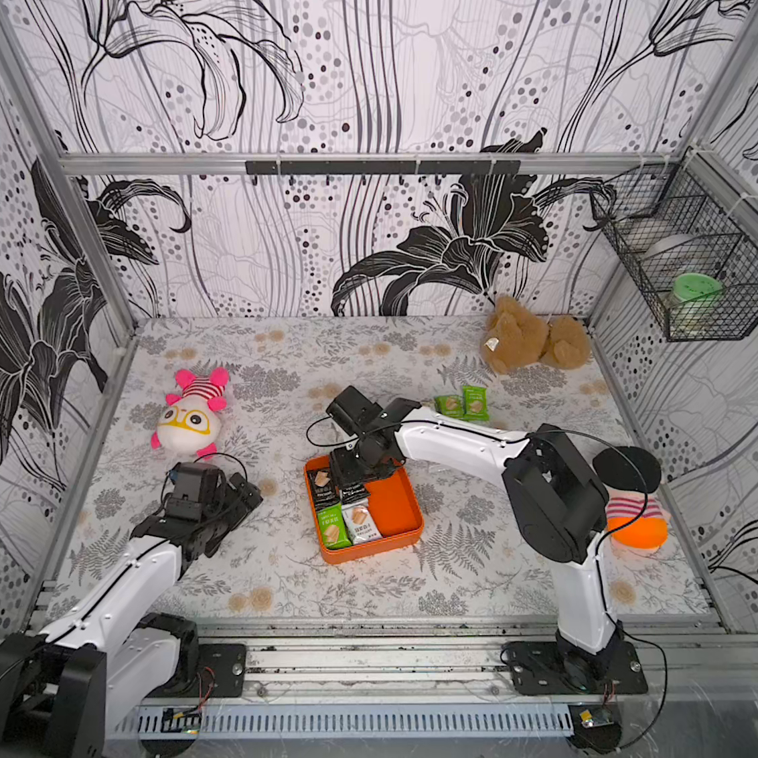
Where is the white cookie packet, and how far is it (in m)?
(363, 527), 0.871 m
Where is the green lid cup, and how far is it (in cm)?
(693, 299), 73.0 cm
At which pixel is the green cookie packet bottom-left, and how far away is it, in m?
(334, 527), 0.870 m
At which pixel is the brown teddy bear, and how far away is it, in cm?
(517, 339), 106.9 cm
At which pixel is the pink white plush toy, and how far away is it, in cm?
(189, 421), 96.0 cm
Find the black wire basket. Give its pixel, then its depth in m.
(707, 270), 0.831 m
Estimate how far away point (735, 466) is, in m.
0.836
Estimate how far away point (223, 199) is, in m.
1.019
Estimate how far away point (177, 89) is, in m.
0.847
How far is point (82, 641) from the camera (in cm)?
44.0
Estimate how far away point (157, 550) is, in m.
0.587
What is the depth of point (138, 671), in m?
0.556
